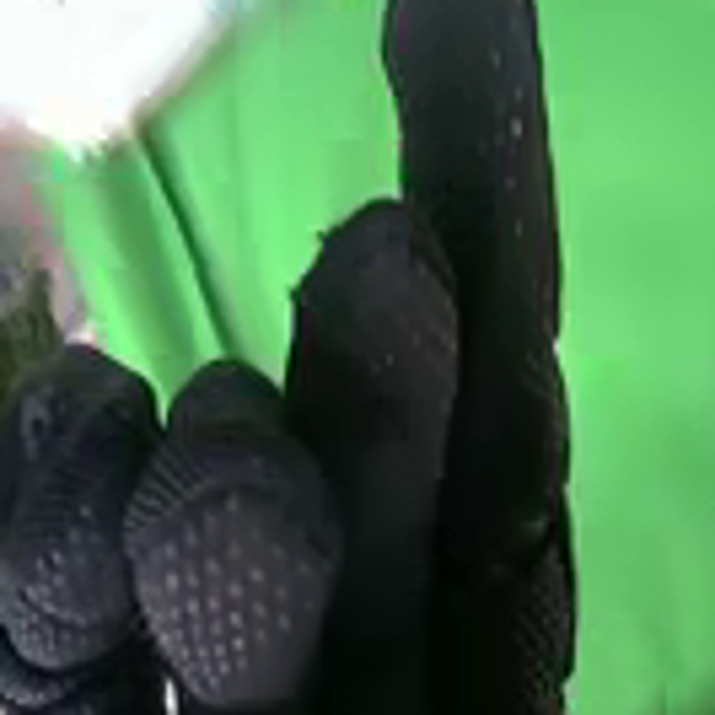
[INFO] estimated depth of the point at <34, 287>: 285.2 cm
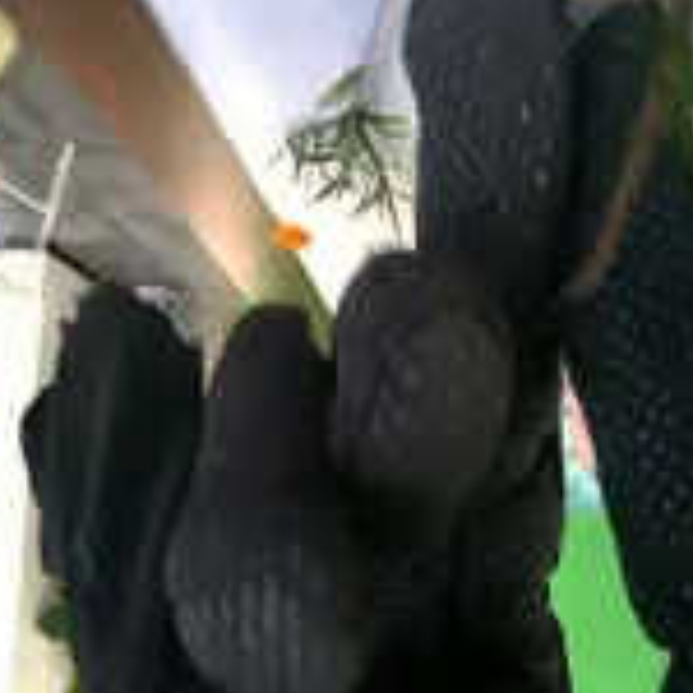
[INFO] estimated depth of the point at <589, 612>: 119.5 cm
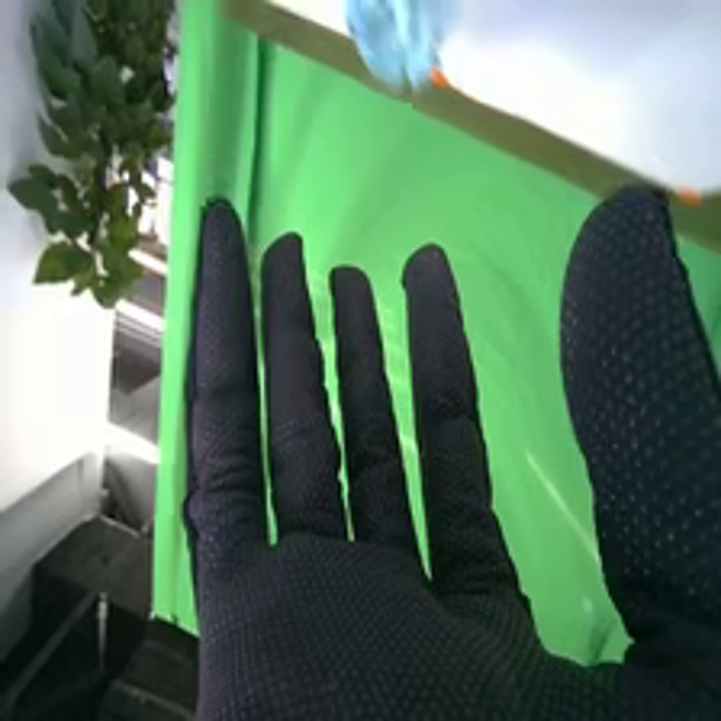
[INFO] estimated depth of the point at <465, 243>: 107.4 cm
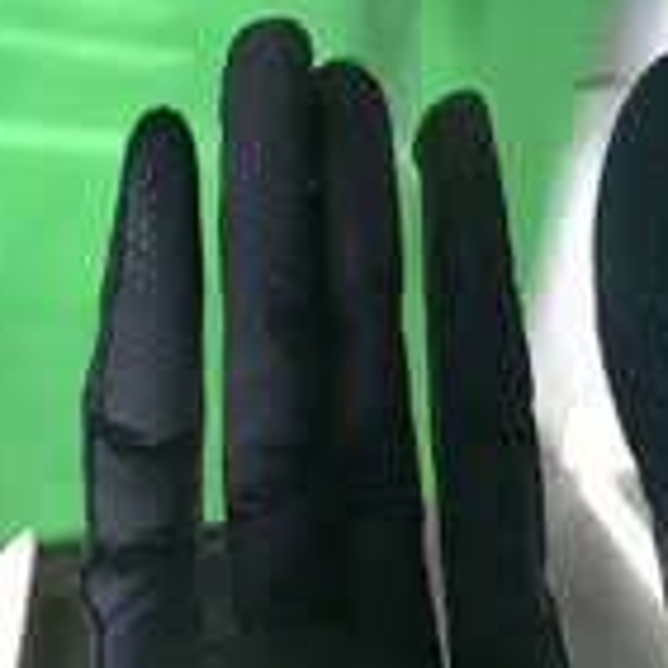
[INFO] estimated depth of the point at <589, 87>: 134.2 cm
